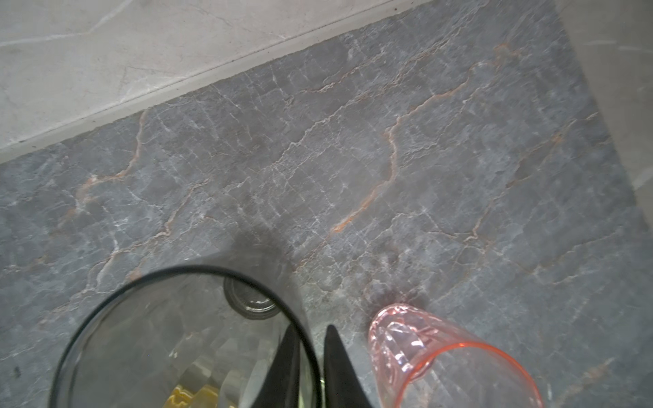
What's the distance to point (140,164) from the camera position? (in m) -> 0.213 metres.
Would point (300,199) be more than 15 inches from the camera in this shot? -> No.
